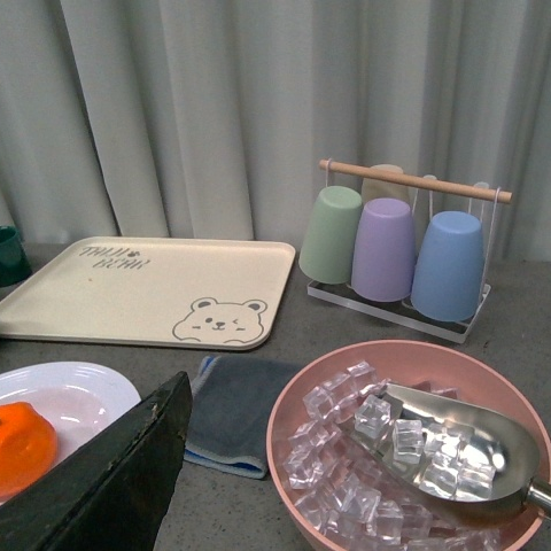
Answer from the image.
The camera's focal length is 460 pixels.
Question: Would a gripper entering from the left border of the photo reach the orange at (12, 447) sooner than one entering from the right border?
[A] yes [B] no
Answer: A

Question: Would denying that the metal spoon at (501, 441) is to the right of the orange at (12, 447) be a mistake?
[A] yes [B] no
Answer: A

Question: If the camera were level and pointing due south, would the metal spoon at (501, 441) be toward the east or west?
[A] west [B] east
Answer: A

